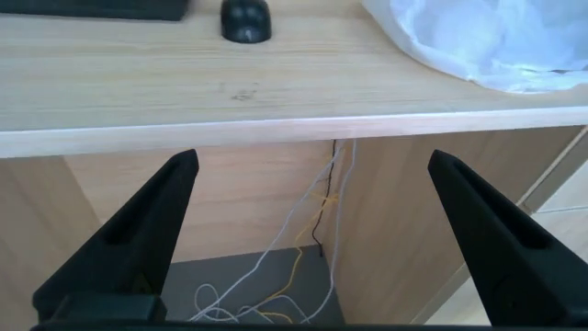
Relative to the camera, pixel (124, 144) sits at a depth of 17.8cm.
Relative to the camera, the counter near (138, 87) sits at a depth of 20.9cm.
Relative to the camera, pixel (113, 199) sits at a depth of 85.9cm.
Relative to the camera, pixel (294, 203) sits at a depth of 101.6cm.
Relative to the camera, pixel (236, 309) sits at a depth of 102.2cm.
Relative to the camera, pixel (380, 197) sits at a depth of 70.4cm.
